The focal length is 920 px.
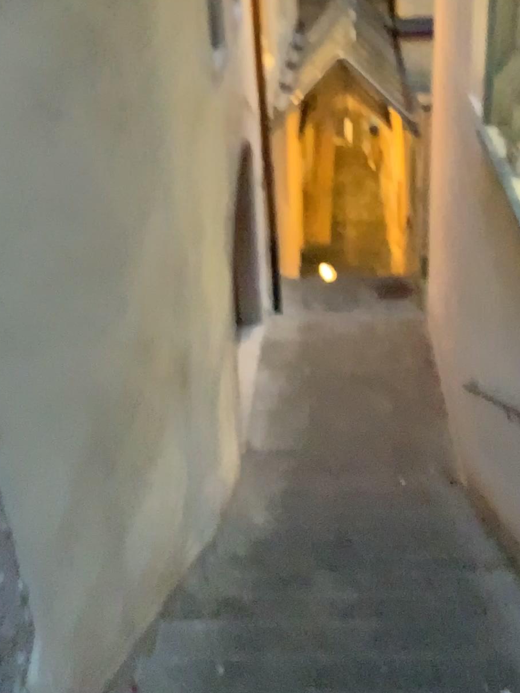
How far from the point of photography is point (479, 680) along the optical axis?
310cm

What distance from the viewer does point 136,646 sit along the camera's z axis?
351 centimetres

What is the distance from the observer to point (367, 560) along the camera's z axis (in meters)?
4.56

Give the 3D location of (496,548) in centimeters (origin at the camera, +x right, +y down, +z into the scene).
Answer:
(121, 103, 469)

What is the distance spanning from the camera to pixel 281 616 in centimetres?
383

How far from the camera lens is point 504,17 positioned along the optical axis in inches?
171

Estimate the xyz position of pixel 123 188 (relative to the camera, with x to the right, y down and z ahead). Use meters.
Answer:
(-0.47, -0.54, 3.15)

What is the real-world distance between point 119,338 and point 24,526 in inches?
38.5

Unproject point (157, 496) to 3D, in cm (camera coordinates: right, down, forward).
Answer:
(-42, 62, 386)

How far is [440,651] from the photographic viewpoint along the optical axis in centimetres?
338

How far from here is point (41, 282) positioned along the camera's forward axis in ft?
7.72

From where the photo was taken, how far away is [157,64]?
12.8 ft

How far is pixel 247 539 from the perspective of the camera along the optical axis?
500cm
